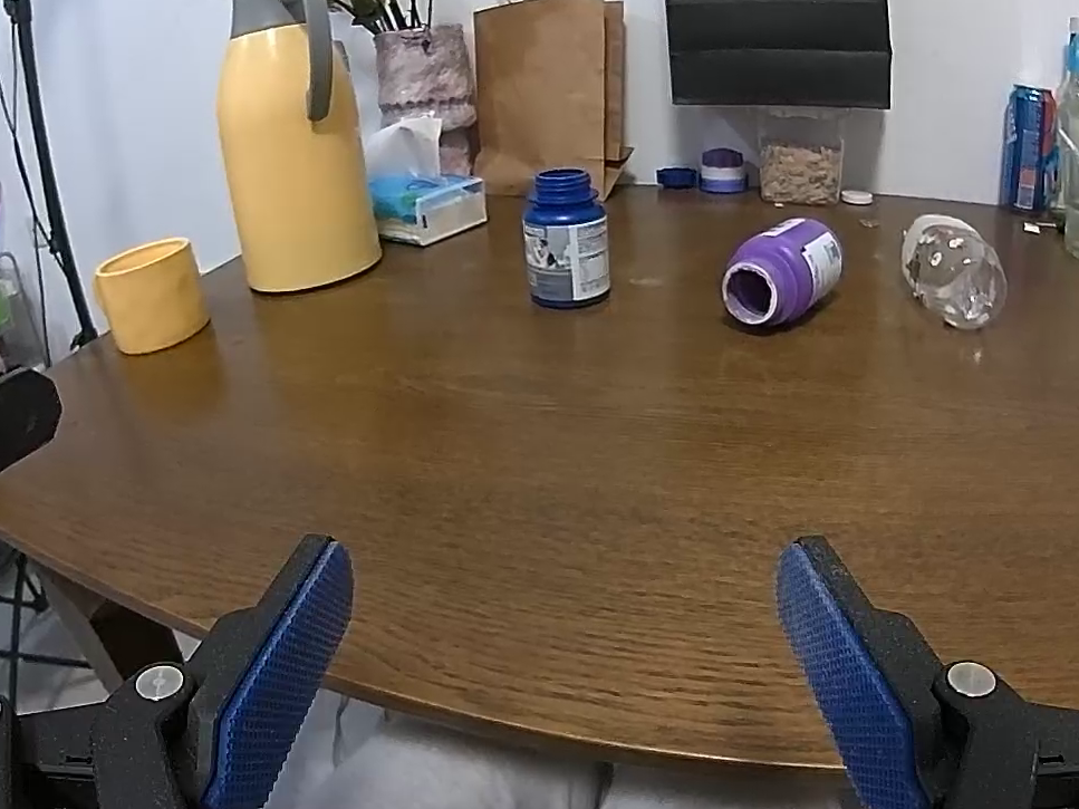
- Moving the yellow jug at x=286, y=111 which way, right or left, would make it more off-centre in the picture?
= left
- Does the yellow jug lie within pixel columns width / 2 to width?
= no
